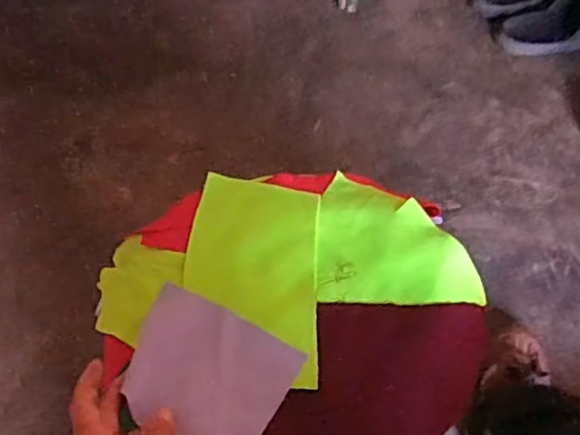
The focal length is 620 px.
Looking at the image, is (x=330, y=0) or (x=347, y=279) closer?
(x=347, y=279)

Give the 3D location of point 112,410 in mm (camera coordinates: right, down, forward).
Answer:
(-130, 141, 438)

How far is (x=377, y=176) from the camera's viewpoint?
1084 millimetres

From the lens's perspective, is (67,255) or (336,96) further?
(336,96)

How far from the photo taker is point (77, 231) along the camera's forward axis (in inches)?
40.49

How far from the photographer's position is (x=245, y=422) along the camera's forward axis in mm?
451

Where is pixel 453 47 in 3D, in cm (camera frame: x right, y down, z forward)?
(31.3, -32.5, 122.9)

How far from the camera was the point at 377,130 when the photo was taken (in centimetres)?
113.0

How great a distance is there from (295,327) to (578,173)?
0.770 m

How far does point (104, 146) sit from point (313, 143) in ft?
1.244

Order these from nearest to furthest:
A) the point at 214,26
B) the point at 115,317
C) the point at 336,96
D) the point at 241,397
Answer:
the point at 241,397
the point at 115,317
the point at 336,96
the point at 214,26

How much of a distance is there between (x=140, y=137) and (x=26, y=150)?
0.203 m

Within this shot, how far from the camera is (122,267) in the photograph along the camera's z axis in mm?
543

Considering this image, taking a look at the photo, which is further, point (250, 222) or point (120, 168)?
point (120, 168)

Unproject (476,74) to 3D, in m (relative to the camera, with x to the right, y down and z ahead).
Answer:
(0.351, -0.267, 1.201)

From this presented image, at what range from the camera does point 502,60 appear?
47.94 inches

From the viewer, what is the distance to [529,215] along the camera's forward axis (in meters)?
1.029

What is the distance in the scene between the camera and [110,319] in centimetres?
51.2

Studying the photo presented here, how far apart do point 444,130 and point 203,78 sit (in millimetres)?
467

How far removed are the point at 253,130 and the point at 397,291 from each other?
68.4cm

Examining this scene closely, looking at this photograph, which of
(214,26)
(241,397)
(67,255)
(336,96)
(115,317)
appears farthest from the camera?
(214,26)

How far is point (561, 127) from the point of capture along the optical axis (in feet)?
3.679

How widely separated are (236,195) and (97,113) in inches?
27.36
